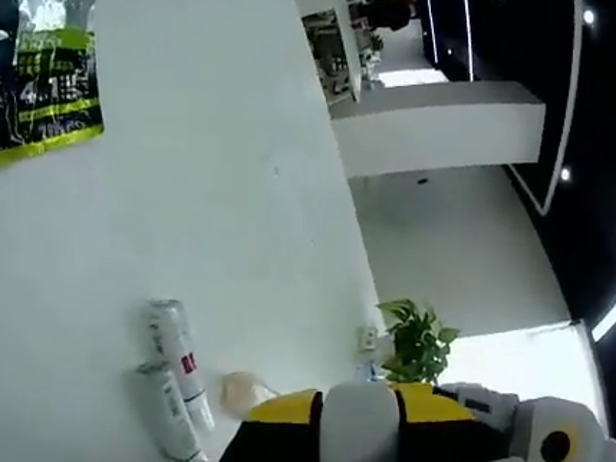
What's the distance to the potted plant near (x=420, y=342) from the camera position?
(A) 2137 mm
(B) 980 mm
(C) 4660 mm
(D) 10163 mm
(B)
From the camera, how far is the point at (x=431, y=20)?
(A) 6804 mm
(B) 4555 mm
(B)
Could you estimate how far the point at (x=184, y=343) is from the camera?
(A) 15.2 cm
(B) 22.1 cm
(B)
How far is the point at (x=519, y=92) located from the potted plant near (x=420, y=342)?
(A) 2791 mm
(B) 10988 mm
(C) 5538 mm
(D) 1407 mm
(A)
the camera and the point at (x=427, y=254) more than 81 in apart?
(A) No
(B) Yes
(B)
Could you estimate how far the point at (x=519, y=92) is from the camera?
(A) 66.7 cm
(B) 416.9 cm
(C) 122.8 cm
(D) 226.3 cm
(D)
